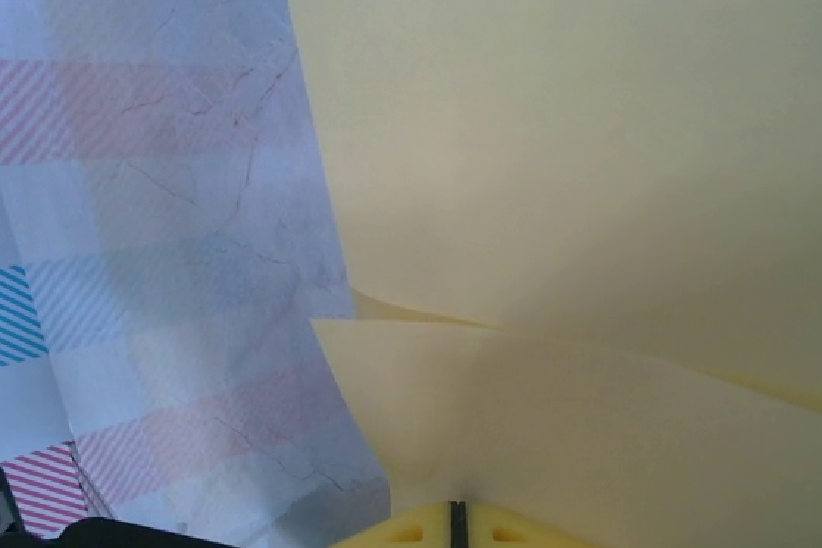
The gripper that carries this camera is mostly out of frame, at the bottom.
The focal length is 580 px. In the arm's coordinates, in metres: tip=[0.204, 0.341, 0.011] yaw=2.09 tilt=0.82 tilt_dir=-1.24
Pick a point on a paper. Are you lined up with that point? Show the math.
Paper: pixel (640, 157)
Spot straight below the gripper: (469, 530)
Offset right in the picture ≈ 0.025 m
Offset up in the picture ≈ 0.060 m
Picture right, in the arm's axes = (cos(yaw), sin(yaw)) = (cos(2.09), sin(2.09)) = (-0.496, 0.868)
Picture up, in the arm's axes = (-sin(yaw), cos(yaw)) = (-0.868, -0.496)
Move = offset right · picture right + offset up · picture up = 0.025 · (-0.496, 0.868) + 0.060 · (-0.868, -0.496) = (-0.064, -0.008) m
Target = tip + move = (0.204, 0.341) + (-0.064, -0.008) = (0.140, 0.333) m
Distance to move = √((-0.064)² + (-0.008)²) = 0.064 m
Lined up (within 0.02 m)? 0.064 ≥ 0.02, so no
